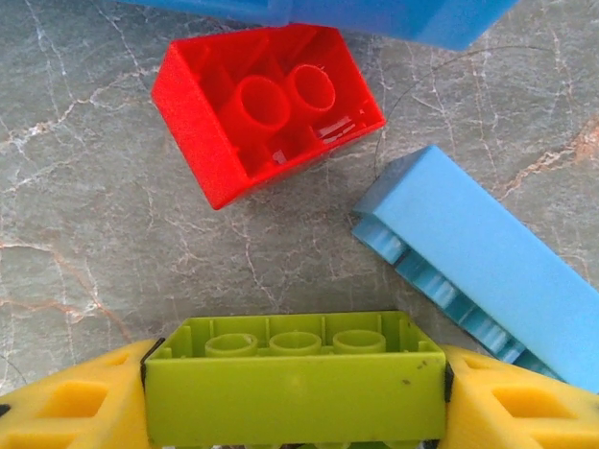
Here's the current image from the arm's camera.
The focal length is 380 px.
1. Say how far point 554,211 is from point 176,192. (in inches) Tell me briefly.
The 3D distance between point 554,211 and point 176,192 comes to 4.4 in.
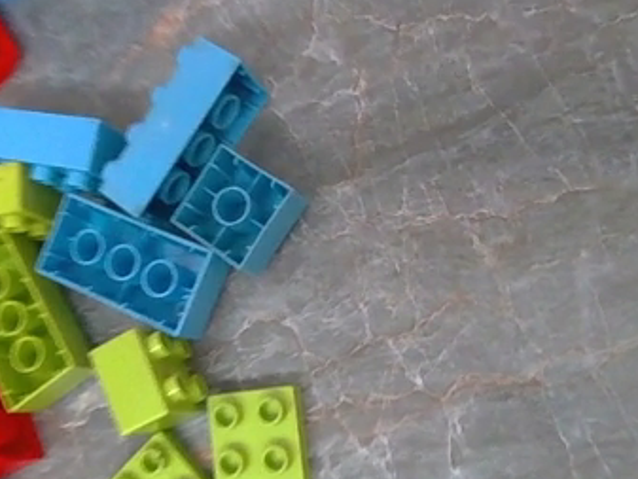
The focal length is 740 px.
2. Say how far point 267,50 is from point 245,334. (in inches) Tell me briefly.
The 3D distance between point 267,50 and point 245,334 comes to 4.2 in.
